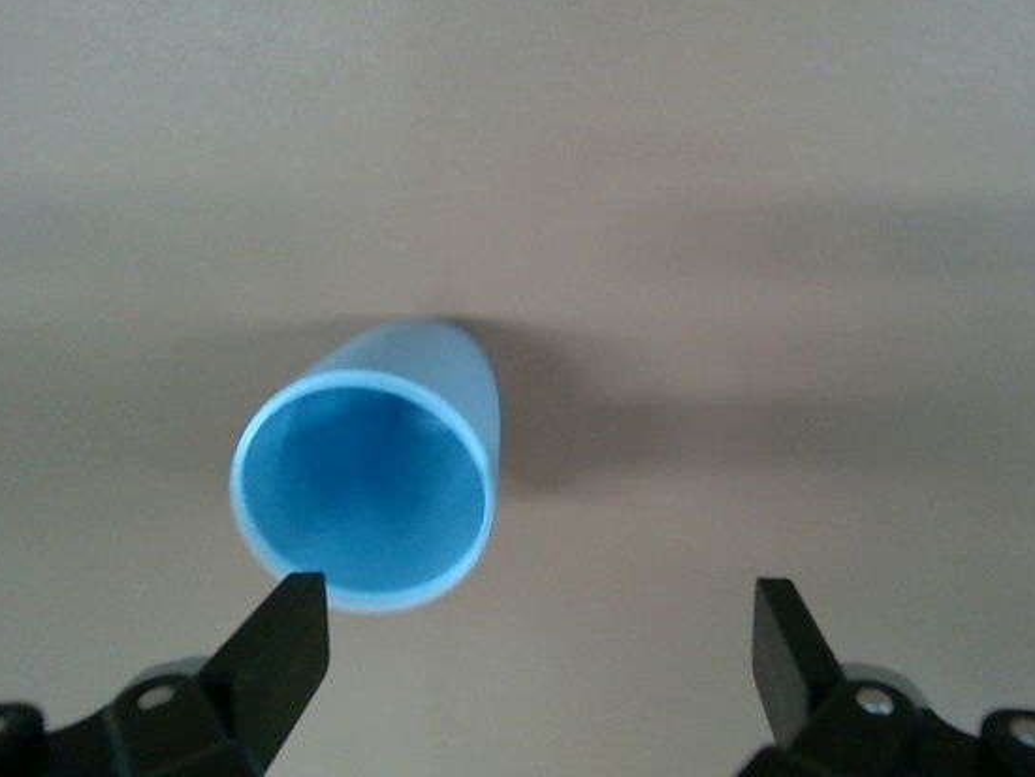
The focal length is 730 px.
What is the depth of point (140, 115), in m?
0.281
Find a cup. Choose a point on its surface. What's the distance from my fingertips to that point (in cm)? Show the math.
Where the fingertips would meet: at (547, 593), depth ~ 16.4 cm
Cup: at (367, 465), depth ~ 29.1 cm
Forward = object depth - fingertip depth = 29.1 - 16.4 = 12.7 cm
Right of the fingertips ~ -8.0 cm
Down from the fingertips ~ -0.5 cm
Total distance = sqrt(forward**2 + right**2 + down**2) = sqrt(12.7**2 + (-8.0)**2 + (-0.5)**2) = 15.0 cm
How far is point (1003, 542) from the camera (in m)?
0.332
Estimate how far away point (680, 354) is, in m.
0.307
